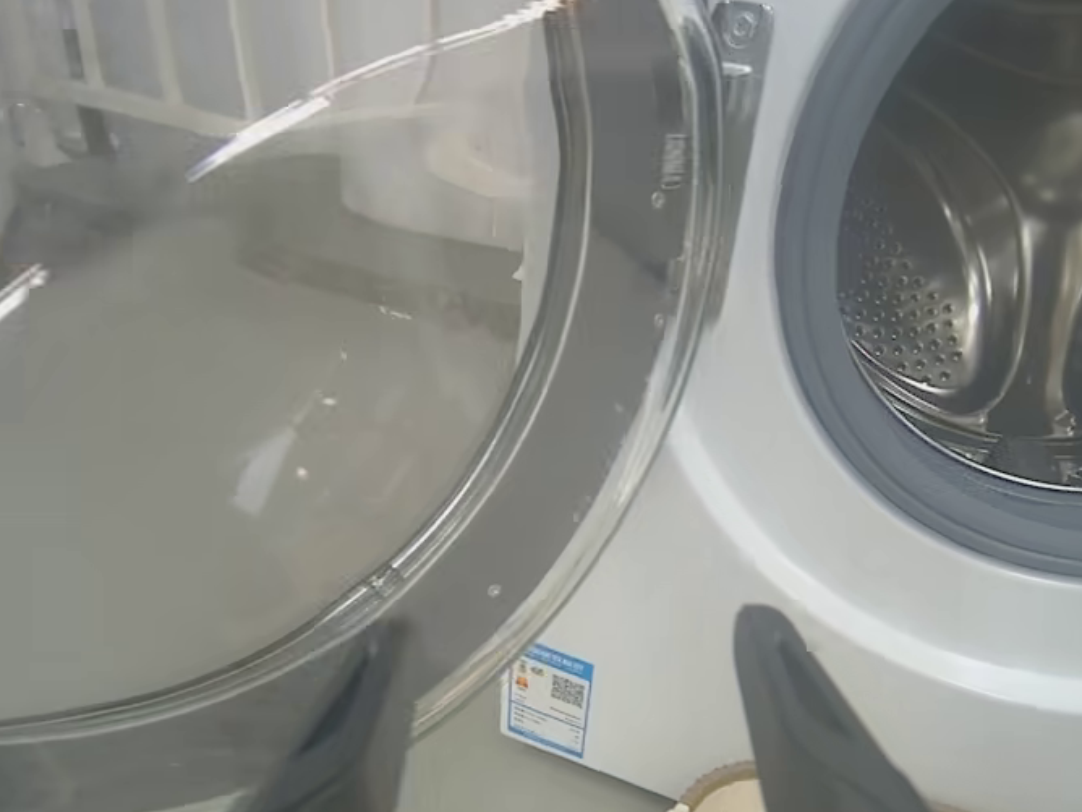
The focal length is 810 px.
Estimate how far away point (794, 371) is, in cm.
39.4
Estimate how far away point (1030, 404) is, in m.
0.61
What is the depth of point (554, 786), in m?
0.60
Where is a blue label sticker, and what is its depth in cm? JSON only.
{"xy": [545, 717], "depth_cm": 57.7}
